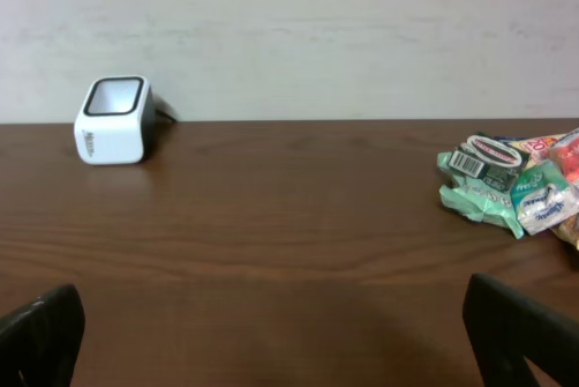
If the gripper were to line up with the packets seen at (546, 188), would it shift left or right? Reply in plain English. Answer: To reach the packets seen at (546, 188), the hand has to go right.
What is the separation between the fingertips and the scanner seen at (112, 118)? Reply in plain English. Answer: The gap from the gripper tips to the scanner seen at (112, 118) is around 17.5 in.
distance camera the packets seen at (546, 188)
Reply in plain English. Answer: Looking through the camera, the packets seen at (546, 188) is about 14.2 in away.
